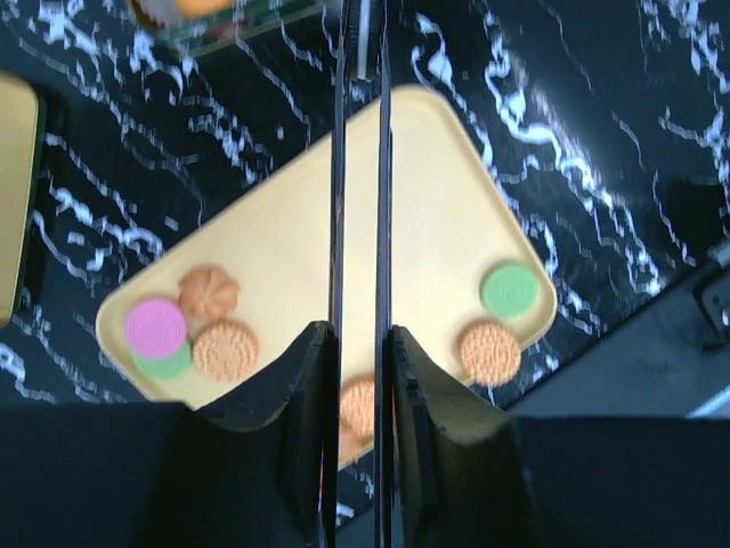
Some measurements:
If the orange cookie at (224, 351) is the target, which direction of camera turn would worsen the aim, left or right?
[A] right [B] left
A
If a pan meant to centre the pink cookie at (155, 328) went the wrong way, which edge of the view would the pink cookie at (155, 328) drift toward, right or left?
[A] left [B] right
A
